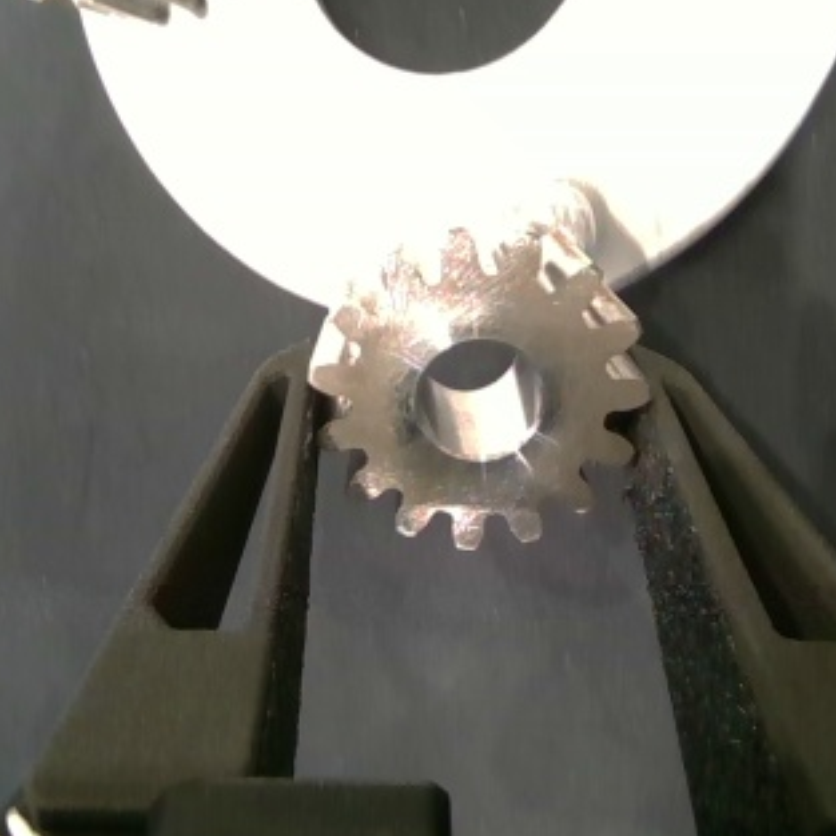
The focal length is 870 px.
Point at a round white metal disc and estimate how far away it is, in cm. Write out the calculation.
Location: (327, 156)
Endpoints: (118, 112), (802, 112)
Size in the image = 802 - 118 = 684 px
Actual size ≈ 12.0 cm
Depth = focal length · actual size / size in the image = 870 · 12.0 / 684 = 15.3 cm
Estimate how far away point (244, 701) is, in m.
0.070
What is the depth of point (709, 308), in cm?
16.4
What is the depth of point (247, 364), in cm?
18.2
